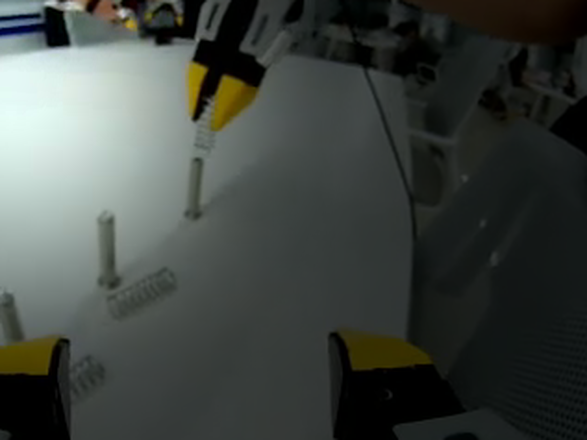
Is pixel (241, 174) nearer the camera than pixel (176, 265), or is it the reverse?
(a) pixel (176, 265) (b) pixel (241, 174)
a
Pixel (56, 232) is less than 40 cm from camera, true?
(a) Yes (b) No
a
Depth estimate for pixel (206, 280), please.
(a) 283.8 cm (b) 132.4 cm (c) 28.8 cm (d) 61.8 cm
c
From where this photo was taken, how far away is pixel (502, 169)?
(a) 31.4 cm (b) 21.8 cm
a
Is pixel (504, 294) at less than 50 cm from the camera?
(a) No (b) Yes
b
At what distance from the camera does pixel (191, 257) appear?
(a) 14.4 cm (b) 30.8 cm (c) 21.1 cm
b
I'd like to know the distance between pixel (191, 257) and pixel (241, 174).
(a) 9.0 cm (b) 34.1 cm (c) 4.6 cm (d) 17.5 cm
d
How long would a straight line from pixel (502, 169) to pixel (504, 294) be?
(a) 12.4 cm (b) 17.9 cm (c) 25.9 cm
a
